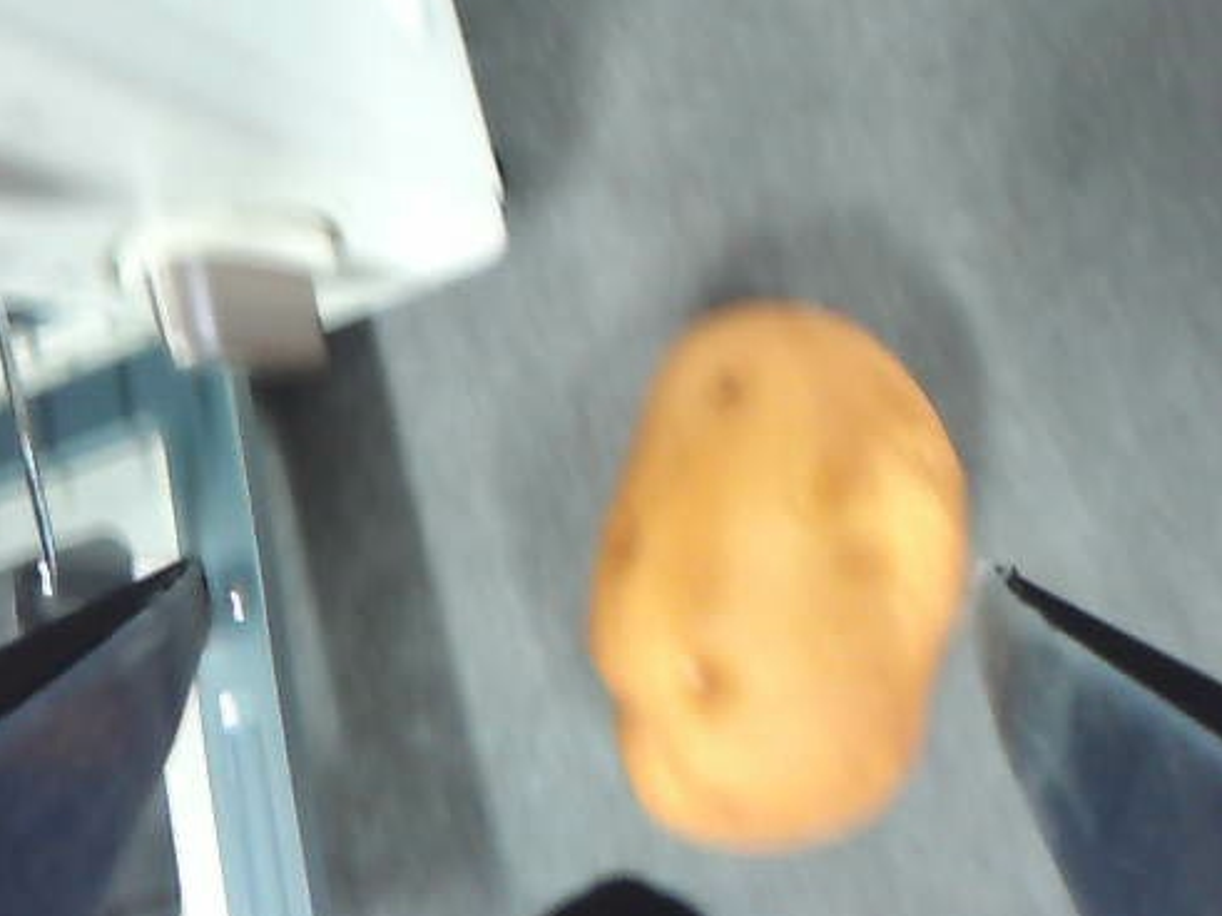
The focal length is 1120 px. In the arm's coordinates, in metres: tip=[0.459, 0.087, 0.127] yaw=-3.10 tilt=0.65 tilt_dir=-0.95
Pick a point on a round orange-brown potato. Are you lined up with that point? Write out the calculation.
Round orange-brown potato: pixel (782, 563)
Going straight down, the gripper lands at: (736, 582)
Error right in the image ~ 0.008 m
Error up in the image ~ 0.004 m
Image right, in the arm's axes = (cos(yaw), sin(yaw)) = (cos(-3.10), sin(-3.10)) = (-0.999, -0.042)
Image up, in the arm's axes = (-sin(yaw), cos(yaw)) = (0.042, -0.999)
Move = error right * image right + error up * image up = 0.008 * (-0.999, -0.042) + 0.004 * (0.042, -0.999) = (-0.008, -0.004) m
New position = tip + move = (0.459, 0.087) + (-0.008, -0.004) = (0.451, 0.083) m
Length of the move = sqrt((-0.008)**2 + (-0.004)**2) = 0.009 m
Lined up (within 0.02 m)? 0.009 < 0.02, so yes
